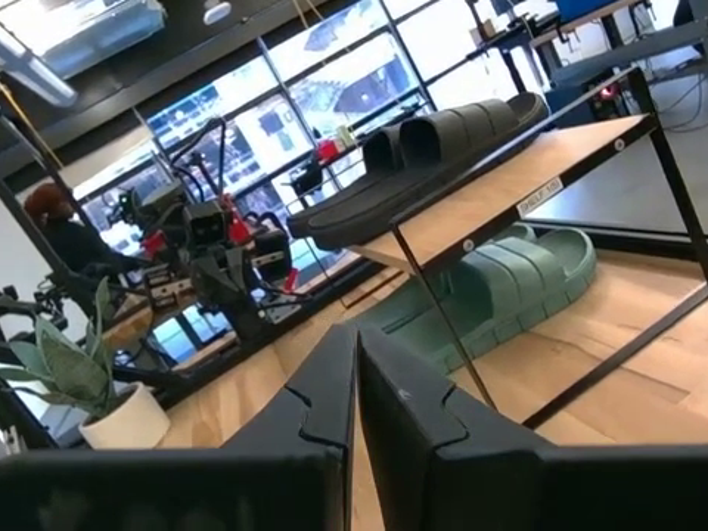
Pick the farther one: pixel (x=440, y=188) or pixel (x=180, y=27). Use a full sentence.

Comparing pixel (x=440, y=188) with pixel (x=180, y=27), the object at greater depth is pixel (x=180, y=27).

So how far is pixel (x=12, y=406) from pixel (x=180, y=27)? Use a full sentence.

distance from pixel (x=12, y=406) to pixel (x=180, y=27) is roughly 4.385 m

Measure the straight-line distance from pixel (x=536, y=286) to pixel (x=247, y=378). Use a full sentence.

The Euclidean distance from pixel (x=536, y=286) to pixel (x=247, y=378) measures 0.417 m.

